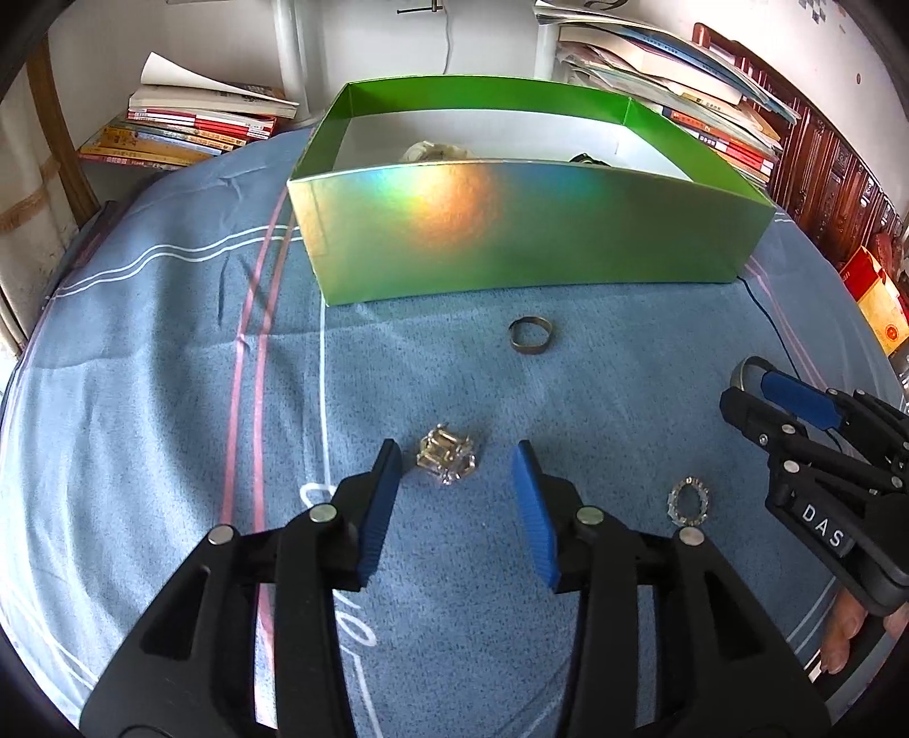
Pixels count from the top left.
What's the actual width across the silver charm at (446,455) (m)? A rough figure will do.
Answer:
0.02m.
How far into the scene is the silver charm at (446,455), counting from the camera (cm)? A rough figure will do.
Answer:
12cm.
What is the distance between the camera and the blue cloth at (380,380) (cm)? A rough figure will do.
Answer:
15cm.
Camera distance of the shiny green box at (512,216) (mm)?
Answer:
135mm.
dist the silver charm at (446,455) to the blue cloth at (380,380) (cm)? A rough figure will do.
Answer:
4cm.
